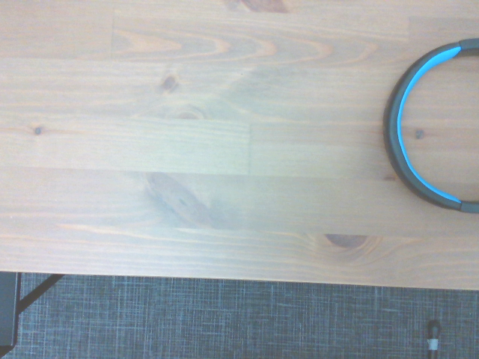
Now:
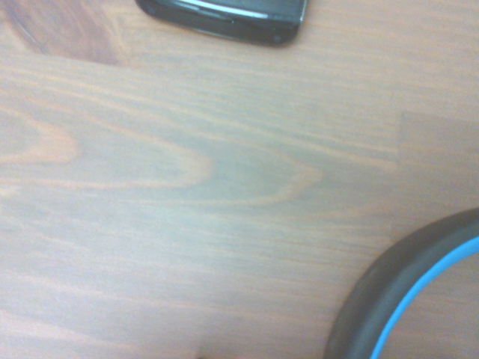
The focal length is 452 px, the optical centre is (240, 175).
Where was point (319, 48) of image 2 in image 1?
out of view
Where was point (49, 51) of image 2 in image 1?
[259, 10]
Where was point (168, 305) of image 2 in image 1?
[320, 106]
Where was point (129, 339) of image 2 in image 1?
[307, 120]
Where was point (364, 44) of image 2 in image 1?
out of view
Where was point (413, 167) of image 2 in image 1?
[415, 40]
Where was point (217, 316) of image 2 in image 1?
[340, 108]
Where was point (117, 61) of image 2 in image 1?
[287, 11]
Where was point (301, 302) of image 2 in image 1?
[373, 99]
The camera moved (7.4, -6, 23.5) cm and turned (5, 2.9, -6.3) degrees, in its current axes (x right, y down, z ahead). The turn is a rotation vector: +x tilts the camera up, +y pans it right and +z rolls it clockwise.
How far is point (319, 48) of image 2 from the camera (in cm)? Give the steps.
Match in image 1: out of view, so can't triangulate
Estimated depth ≈ 16.1 cm
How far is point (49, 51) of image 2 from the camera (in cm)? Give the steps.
Match in image 1: (259, 10)
Lens distortion: small
With the camera's turn undone = (259, 10) rotated by (-5, -2.9, 6.3) degrees = (251, 55)
Disparity in x = 251 - 49 = 202 px
Pixels from centre = 251 - 240 = 11 px
Depth = (focal length * move right - pixels from centre * move ahead) / disparity = (452 * 7.4 - 11 * 23.5) / 202 = (3344.8 - 258.5) / 202 = 3086.3 / 202 = 15.3 cm
